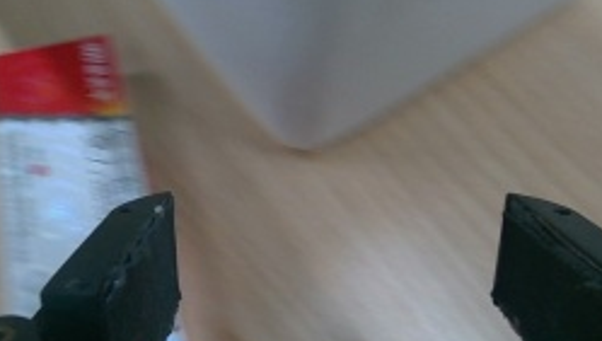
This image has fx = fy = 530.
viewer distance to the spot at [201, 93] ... 19.1 centimeters
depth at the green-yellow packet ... Can't see any green-yellow packet
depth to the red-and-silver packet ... 14.7 centimeters
